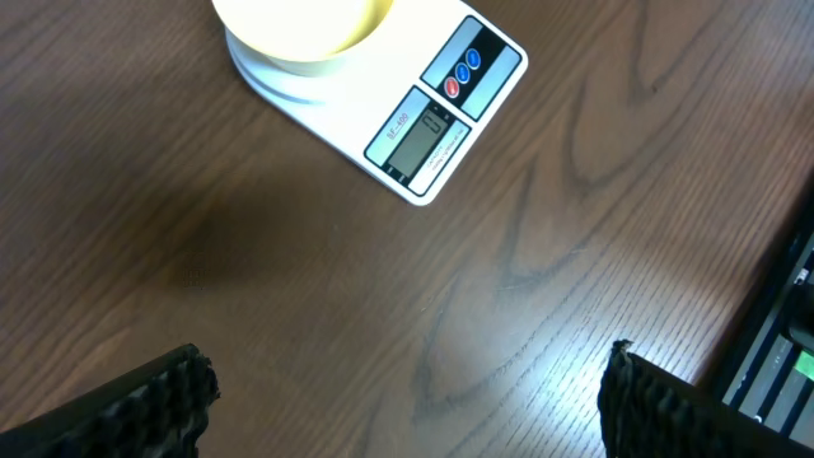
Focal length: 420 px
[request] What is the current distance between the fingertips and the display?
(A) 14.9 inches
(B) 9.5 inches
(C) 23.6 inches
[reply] B
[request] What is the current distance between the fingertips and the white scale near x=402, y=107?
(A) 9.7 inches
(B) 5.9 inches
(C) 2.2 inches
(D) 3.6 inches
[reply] A
